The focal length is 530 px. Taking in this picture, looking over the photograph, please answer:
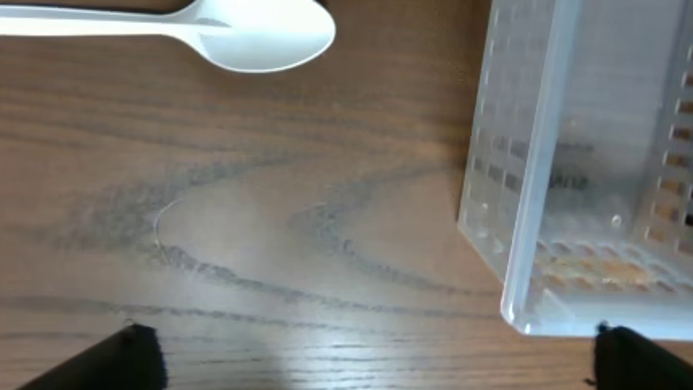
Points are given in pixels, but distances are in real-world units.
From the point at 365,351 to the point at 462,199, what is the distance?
0.306 ft

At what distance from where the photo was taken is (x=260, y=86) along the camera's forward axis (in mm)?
237

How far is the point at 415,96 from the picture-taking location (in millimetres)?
247

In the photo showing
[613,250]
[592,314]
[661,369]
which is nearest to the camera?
[661,369]

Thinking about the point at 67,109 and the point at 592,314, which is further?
the point at 67,109

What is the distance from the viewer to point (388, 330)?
0.274 metres

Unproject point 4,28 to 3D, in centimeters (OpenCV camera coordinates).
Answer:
(-14.0, -6.8, 21.7)

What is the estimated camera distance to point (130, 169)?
0.237 metres

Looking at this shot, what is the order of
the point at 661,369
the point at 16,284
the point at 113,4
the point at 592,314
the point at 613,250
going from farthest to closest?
the point at 613,250, the point at 16,284, the point at 113,4, the point at 592,314, the point at 661,369

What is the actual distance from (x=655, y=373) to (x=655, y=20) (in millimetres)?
243

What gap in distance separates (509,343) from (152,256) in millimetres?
190

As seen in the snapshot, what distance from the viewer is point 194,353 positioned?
26.2 cm

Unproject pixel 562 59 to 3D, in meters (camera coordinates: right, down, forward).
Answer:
(0.071, -0.044, 0.166)

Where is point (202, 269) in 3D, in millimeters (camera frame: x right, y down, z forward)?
(-67, 35, 253)

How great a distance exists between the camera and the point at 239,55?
0.226 m

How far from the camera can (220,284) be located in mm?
256

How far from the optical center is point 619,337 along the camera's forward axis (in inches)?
3.30

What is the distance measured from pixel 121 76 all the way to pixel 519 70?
0.166 metres

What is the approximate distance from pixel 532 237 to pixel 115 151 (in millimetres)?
178

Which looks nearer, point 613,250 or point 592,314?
point 592,314

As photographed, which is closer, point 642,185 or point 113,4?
point 113,4

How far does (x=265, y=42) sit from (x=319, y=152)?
0.055 m

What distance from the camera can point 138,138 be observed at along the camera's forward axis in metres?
0.235
